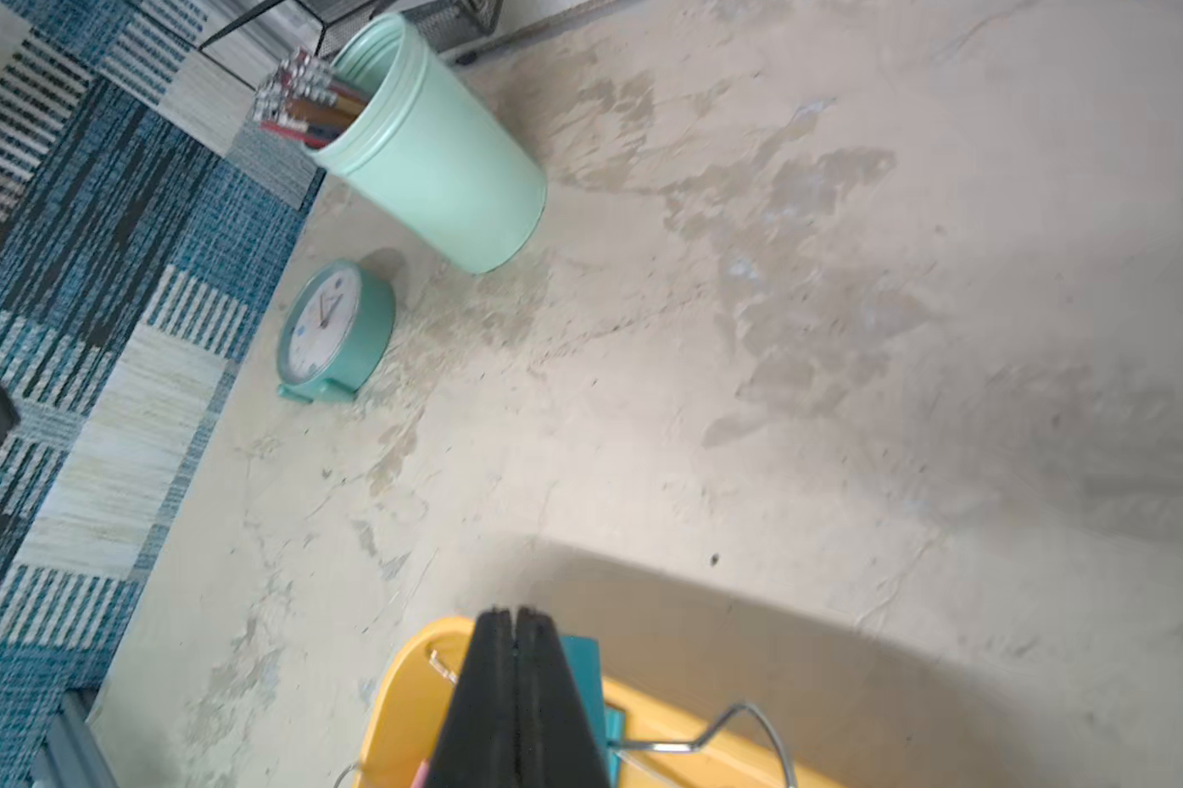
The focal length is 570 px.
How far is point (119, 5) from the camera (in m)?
0.634
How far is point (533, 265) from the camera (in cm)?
43.8
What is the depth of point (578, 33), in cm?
52.6
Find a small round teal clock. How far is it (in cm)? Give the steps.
Position in the image: (339, 324)
Edge pixels: (308, 402), (363, 269)
Apparent span = √((363 - 308)² + (402 - 269)²) = 144 px
Real span ≈ 12.0 cm
Depth = focal length × real span / apparent span = 570 × 12.0 / 144 = 47.5 cm
